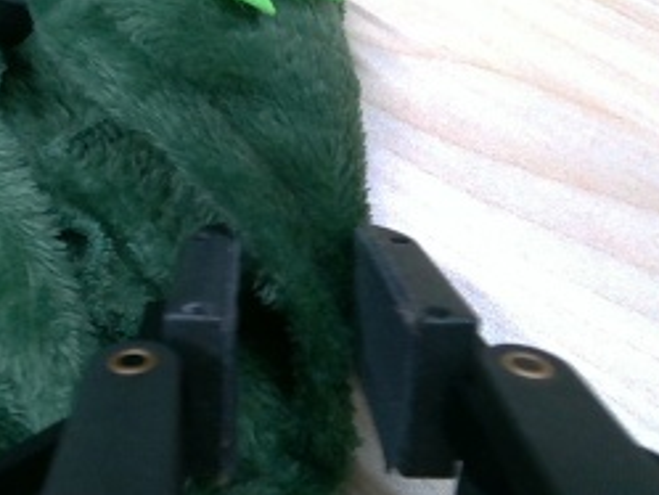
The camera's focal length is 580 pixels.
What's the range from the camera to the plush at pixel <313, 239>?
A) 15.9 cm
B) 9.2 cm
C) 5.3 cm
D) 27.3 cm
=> B)
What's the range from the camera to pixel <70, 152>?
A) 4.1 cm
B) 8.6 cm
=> B)
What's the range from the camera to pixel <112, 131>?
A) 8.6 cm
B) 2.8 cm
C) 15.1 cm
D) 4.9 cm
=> A)
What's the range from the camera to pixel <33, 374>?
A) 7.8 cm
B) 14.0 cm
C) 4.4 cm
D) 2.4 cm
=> A)
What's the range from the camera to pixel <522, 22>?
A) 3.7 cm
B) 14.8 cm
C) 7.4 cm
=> B)
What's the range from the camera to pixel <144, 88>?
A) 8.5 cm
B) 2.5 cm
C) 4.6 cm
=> A)
